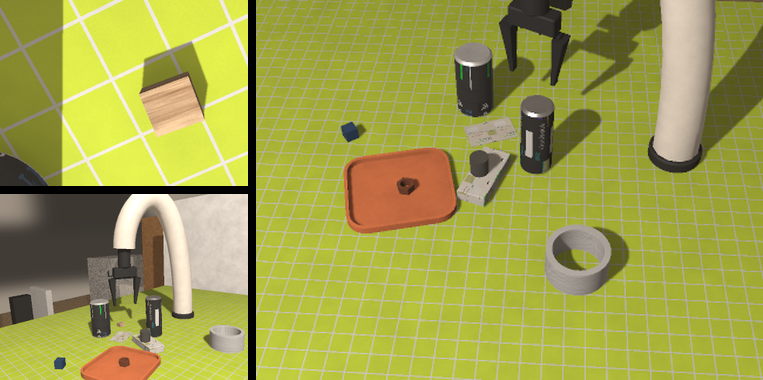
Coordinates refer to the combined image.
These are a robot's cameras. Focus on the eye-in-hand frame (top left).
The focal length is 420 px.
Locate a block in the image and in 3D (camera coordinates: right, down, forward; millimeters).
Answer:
[172, 104], at (21, 5, 179)

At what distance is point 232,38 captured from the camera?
0.180 meters

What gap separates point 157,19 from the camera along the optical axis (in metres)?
0.184

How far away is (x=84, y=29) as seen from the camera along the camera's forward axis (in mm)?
189

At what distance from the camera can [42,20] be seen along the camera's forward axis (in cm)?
19.1
